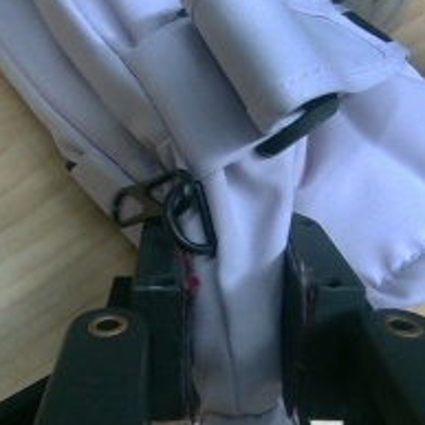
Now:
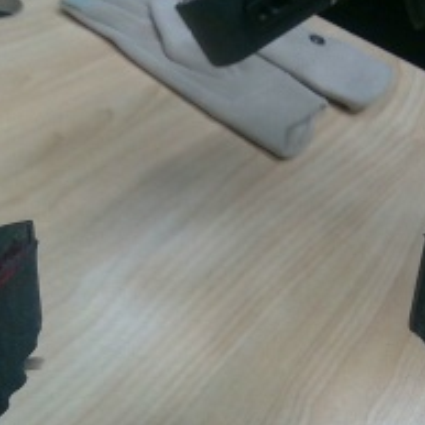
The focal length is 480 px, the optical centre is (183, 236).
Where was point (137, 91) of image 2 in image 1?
out of view
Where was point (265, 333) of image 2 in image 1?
hidden
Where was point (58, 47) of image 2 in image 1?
out of view
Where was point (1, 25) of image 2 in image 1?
out of view
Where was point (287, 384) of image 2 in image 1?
hidden
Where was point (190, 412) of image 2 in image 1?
hidden
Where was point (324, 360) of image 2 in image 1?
hidden
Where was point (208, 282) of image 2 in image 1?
hidden
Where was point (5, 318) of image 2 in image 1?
on the gripper
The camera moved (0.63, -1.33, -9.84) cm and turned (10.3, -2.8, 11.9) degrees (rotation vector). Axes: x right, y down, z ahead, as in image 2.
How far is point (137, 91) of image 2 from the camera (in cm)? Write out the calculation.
Same point in image 1: out of view, so can't triangulate
Depth by eye ≈ 34.8 cm
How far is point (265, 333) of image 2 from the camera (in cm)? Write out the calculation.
Same point in image 1: hidden, so can't triangulate
Depth by eye ≈ 23.5 cm
